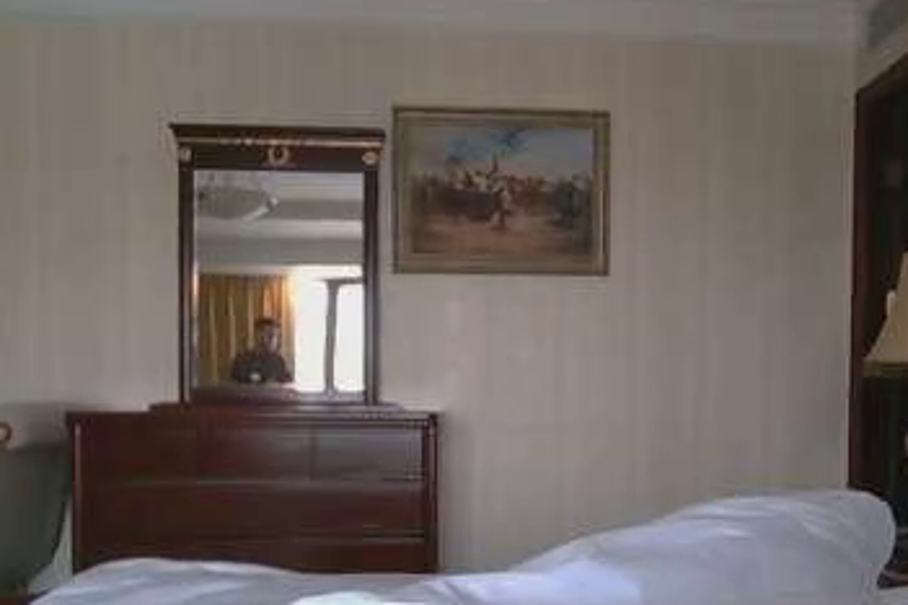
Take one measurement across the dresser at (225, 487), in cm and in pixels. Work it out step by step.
Actual size: about 111.5 cm
Endpoints: (73, 487), (435, 487)
Size in the image = 435 - 73 = 362 px
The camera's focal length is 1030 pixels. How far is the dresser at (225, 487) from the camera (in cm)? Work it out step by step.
Depth = focal length * actual size / size in the image = 1030 * 111.5 / 362 = 317.3 cm
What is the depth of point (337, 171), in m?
3.603
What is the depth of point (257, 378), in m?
3.614
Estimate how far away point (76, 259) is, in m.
3.560
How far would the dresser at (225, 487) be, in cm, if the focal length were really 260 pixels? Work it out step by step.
Depth = focal length * actual size / size in the image = 260 * 111.5 / 362 = 80.1 cm
